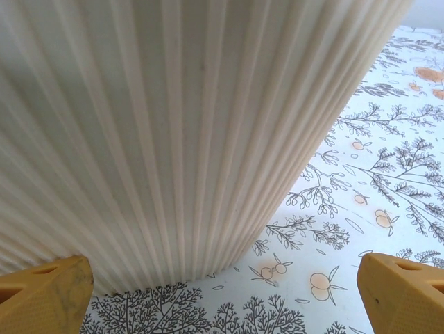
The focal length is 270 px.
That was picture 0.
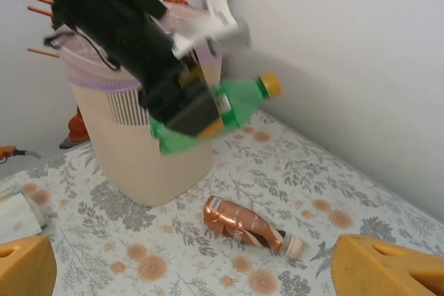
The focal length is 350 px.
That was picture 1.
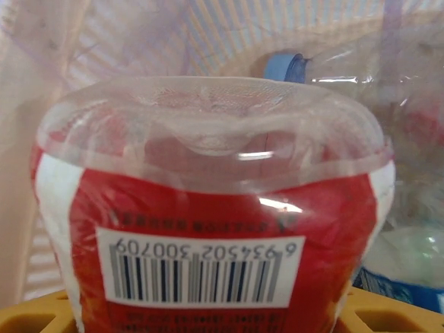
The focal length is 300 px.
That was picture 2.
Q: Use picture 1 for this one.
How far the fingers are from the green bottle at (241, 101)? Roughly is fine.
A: Around 12 inches, I'd say.
